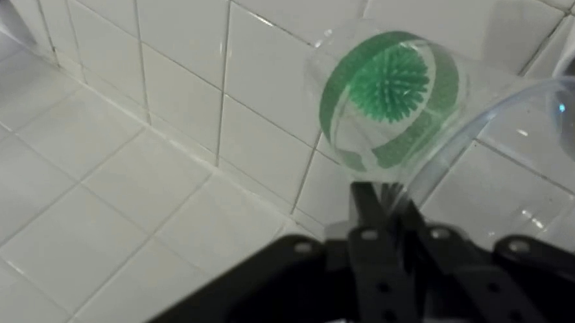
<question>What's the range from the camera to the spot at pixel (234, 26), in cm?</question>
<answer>42.4 centimeters, roughly.</answer>
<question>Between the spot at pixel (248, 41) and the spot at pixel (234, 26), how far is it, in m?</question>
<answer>Approximately 0.017 meters.</answer>
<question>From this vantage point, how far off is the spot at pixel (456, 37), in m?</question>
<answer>It's 0.313 meters away.</answer>
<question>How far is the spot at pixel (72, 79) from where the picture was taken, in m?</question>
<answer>Around 0.673 meters.</answer>
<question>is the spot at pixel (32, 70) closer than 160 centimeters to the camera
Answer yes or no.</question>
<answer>Yes</answer>
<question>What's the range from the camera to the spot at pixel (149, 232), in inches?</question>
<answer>Roughly 21.6 inches.</answer>
